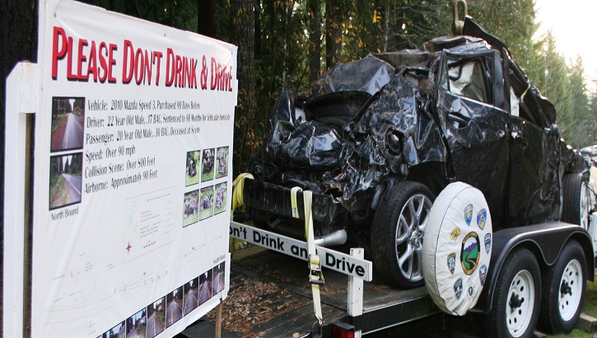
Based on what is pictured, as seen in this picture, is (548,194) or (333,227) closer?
(333,227)

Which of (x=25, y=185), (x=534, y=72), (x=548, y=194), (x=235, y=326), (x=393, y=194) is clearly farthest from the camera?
(x=534, y=72)

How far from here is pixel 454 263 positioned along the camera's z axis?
4066mm

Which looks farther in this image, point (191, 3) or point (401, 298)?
point (191, 3)

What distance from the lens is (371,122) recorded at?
4652 millimetres

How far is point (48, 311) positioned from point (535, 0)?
920 inches

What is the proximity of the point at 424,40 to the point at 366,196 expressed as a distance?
42.3ft

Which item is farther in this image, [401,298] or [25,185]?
[401,298]

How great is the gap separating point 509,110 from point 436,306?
2187 mm

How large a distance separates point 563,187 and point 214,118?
15.8 feet

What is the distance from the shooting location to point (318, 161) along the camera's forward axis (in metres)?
4.61

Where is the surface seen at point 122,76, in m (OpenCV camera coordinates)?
(-0.69, -0.36, 2.31)

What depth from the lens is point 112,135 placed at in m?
2.26

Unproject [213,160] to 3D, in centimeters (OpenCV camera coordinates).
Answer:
(-45, -5, 311)

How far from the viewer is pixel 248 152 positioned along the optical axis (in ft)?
23.9

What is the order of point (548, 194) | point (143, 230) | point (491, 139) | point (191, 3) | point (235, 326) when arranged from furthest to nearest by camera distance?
point (191, 3) > point (548, 194) > point (491, 139) > point (235, 326) > point (143, 230)

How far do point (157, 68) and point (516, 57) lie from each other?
19186mm

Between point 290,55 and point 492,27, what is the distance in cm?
1068

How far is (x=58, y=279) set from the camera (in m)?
2.07

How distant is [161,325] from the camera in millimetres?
2770

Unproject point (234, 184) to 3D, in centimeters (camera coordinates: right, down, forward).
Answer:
(-52, 12, 482)

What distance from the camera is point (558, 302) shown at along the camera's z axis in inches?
212

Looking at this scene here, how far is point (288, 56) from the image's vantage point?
29.3ft
